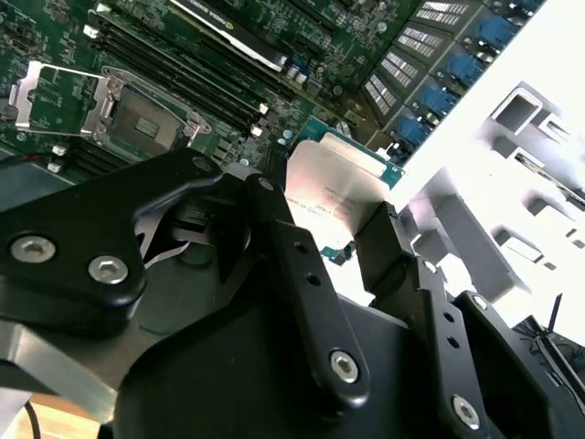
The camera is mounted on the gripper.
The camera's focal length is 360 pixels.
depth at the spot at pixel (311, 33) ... 28.8 cm
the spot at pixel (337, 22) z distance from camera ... 28.3 cm
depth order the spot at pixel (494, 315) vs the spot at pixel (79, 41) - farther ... The spot at pixel (79, 41)
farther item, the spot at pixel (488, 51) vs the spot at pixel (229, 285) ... The spot at pixel (488, 51)
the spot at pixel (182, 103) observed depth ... 32.0 cm
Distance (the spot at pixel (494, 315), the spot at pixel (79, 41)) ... 34.9 cm
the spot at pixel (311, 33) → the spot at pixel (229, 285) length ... 25.3 cm
